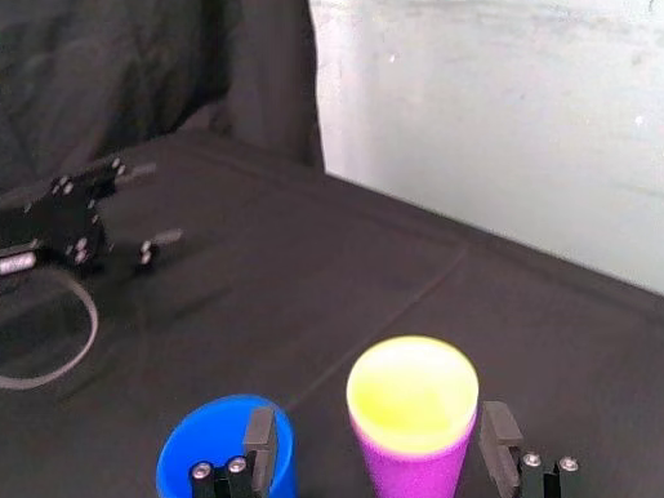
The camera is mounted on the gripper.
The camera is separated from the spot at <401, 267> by 48 centimetres.
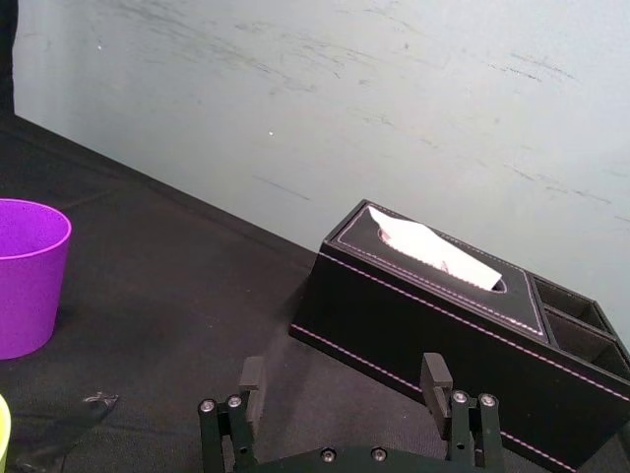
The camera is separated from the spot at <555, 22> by 52 centimetres.
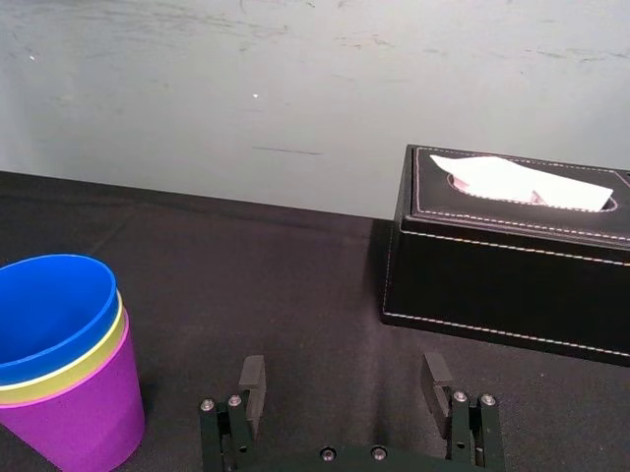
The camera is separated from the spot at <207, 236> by 38 centimetres.
